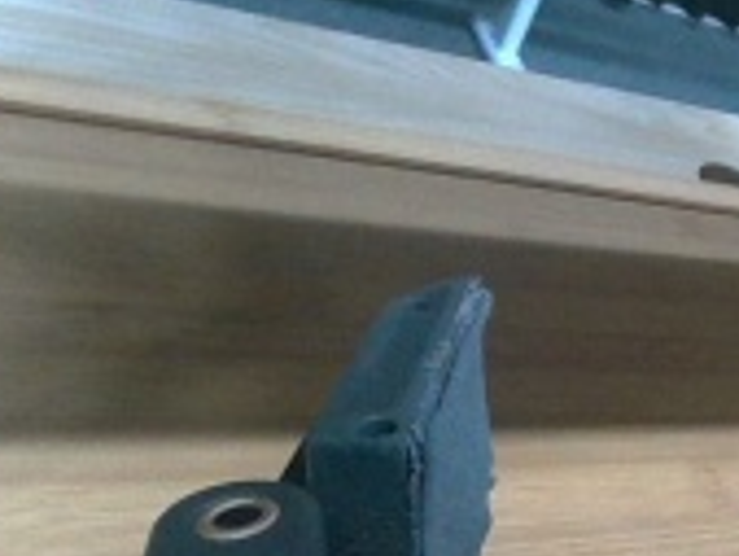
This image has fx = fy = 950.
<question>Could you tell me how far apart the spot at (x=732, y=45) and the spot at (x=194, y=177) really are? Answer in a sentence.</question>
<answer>The straight-line distance between the spot at (x=732, y=45) and the spot at (x=194, y=177) is 92.2 inches.</answer>
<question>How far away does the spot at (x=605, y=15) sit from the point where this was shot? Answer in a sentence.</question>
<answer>The distance between the camera and the spot at (x=605, y=15) comes out to 87.1 inches.</answer>
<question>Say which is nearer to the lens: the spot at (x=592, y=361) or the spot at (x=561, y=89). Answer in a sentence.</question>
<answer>Checking the spot at (x=592, y=361) against the spot at (x=561, y=89), the one with less depth is the spot at (x=592, y=361).</answer>
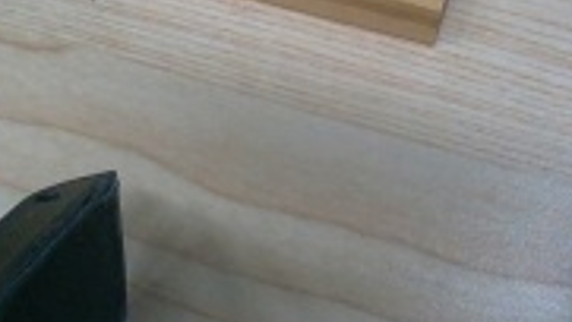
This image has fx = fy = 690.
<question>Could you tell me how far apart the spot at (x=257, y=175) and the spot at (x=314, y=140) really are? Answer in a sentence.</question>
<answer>The straight-line distance between the spot at (x=257, y=175) and the spot at (x=314, y=140) is 0.5 inches.</answer>
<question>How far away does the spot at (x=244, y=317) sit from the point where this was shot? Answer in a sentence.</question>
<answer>The distance between the camera and the spot at (x=244, y=317) comes out to 4.0 inches.</answer>
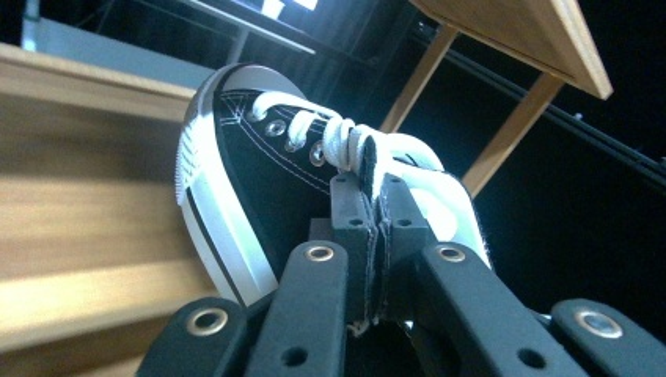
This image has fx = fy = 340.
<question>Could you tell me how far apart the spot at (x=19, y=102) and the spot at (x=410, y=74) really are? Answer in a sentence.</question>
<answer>The straight-line distance between the spot at (x=19, y=102) and the spot at (x=410, y=74) is 52.5 inches.</answer>
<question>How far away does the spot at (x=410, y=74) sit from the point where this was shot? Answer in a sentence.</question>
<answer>The distance between the camera and the spot at (x=410, y=74) comes out to 53.9 inches.</answer>
